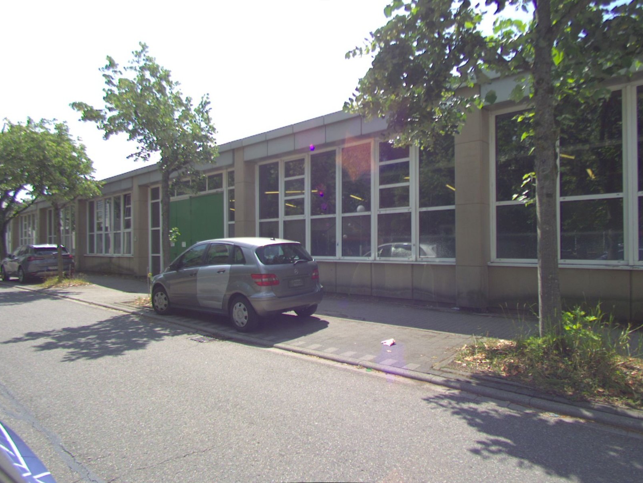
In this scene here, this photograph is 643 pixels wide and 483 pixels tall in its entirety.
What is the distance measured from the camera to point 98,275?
22123 millimetres

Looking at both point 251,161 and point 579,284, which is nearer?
point 579,284

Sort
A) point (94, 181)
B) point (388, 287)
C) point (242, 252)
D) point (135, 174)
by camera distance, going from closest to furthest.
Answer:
point (242, 252)
point (388, 287)
point (94, 181)
point (135, 174)

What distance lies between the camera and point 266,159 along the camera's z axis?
42.5 ft

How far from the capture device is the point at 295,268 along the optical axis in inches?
284

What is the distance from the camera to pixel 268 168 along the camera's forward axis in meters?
14.1

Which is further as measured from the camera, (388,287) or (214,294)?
(388,287)

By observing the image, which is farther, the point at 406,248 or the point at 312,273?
the point at 406,248

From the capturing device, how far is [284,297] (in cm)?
699

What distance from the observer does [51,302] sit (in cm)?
1176

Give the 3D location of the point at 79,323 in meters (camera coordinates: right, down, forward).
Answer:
(-5.04, 1.66, 8.45)

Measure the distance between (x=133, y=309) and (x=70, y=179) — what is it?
26.4 feet

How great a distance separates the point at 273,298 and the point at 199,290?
1.81 metres

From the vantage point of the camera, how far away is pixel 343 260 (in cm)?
1088

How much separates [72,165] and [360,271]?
11780 mm

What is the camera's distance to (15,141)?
15.0 meters

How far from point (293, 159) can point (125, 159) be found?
466 cm

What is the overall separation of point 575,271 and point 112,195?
20.9 m

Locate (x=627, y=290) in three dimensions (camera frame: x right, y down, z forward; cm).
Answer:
(516, 81, 667)

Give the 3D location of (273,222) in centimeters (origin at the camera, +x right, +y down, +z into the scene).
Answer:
(-153, -59, 1285)

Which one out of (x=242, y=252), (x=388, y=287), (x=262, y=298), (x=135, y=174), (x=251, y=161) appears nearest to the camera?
(x=262, y=298)

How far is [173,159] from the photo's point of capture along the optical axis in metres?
10.2

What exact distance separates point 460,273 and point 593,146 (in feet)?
14.1
